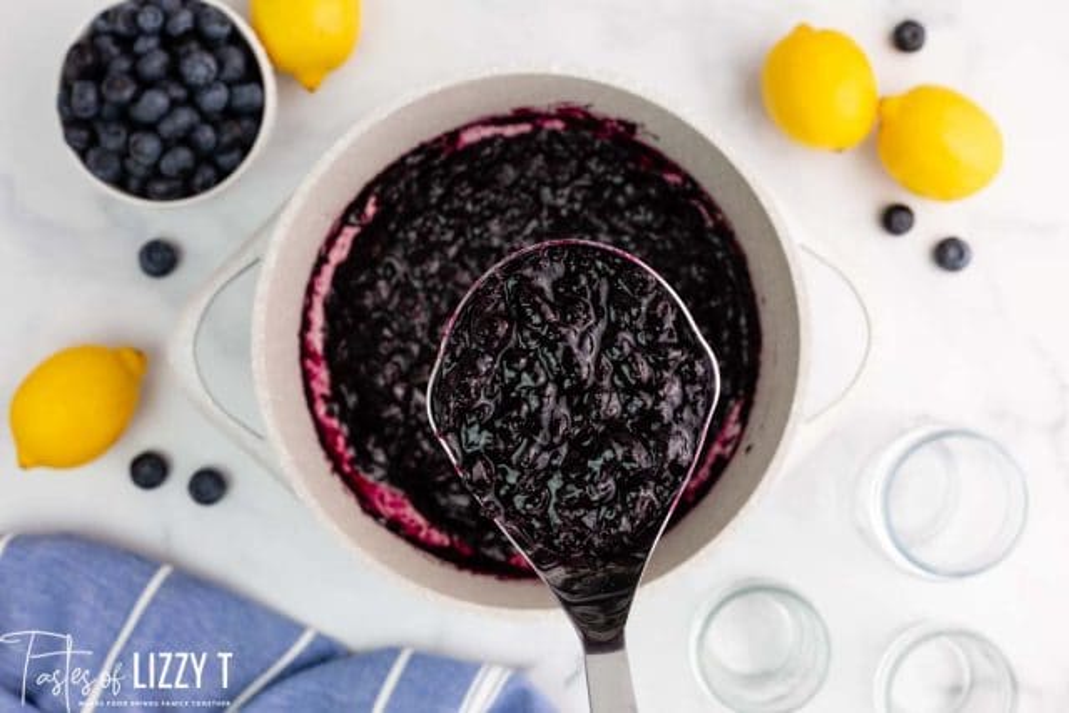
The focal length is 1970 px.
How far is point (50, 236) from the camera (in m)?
0.976
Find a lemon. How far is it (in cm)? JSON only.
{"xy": [75, 404], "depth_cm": 92.2}
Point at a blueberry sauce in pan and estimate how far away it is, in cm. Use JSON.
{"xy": [445, 257], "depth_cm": 91.0}
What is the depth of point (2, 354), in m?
0.974
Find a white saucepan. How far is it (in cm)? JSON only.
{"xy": [328, 207], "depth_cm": 89.0}
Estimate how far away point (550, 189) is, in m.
0.911
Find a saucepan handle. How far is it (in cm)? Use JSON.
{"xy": [194, 341], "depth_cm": 90.8}
